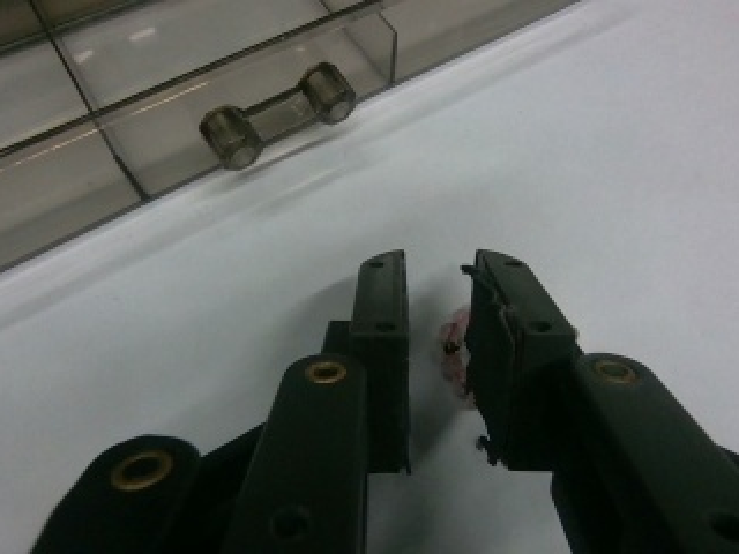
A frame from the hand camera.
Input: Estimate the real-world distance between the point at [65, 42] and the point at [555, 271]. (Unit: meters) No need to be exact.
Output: 0.15 m
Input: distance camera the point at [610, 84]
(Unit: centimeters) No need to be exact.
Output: 14 cm
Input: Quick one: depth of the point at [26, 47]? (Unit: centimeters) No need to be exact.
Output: 15 cm
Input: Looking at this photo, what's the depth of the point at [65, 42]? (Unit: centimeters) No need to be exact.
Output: 15 cm
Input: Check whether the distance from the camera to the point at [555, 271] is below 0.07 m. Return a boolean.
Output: false
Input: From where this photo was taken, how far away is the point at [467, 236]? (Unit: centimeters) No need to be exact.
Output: 12 cm
